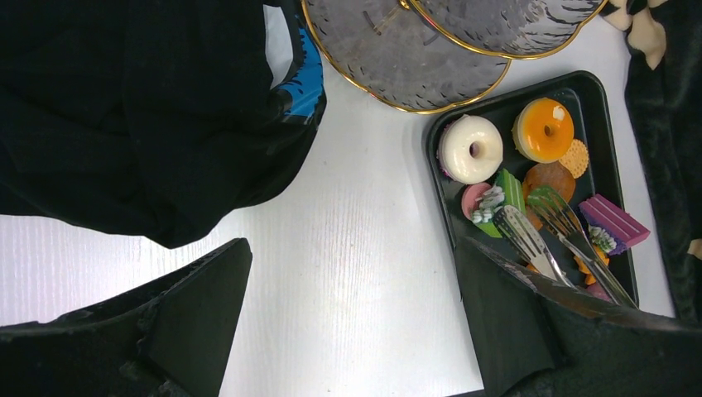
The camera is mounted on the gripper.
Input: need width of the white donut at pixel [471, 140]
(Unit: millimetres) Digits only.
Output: 69
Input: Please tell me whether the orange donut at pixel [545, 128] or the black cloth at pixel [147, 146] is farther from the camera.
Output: orange donut
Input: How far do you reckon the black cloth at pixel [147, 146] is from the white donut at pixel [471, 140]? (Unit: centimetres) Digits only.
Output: 28.2
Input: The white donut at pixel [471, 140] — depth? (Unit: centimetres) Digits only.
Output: 35.7
